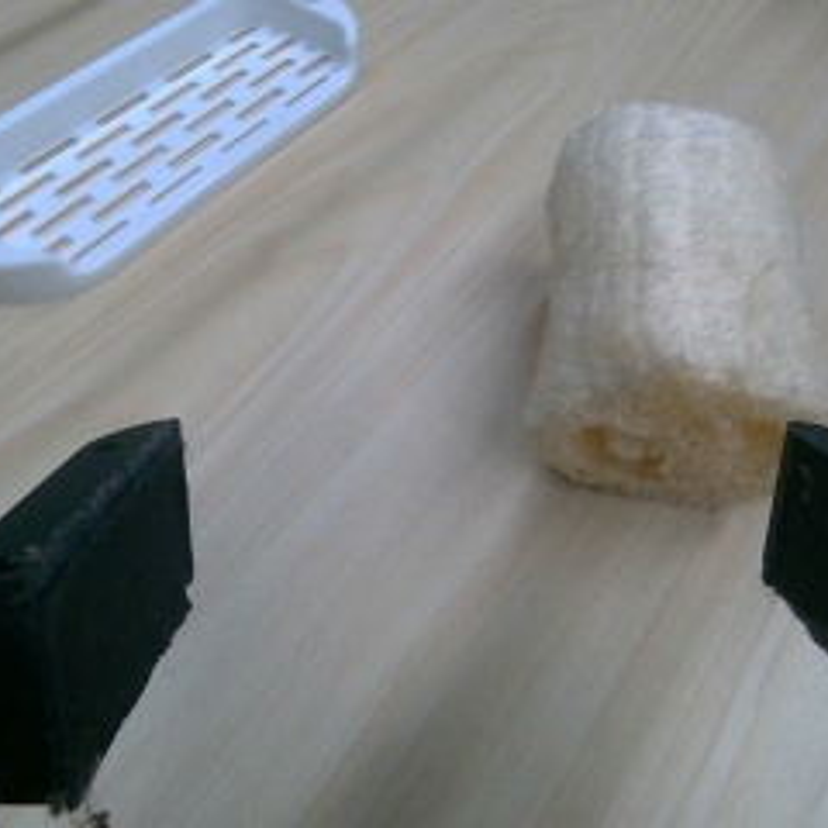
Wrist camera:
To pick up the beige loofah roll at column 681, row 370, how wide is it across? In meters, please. approx. 0.051 meters
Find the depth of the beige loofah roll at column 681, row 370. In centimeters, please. approx. 13.7 centimeters
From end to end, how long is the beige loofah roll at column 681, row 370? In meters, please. approx. 0.090 meters
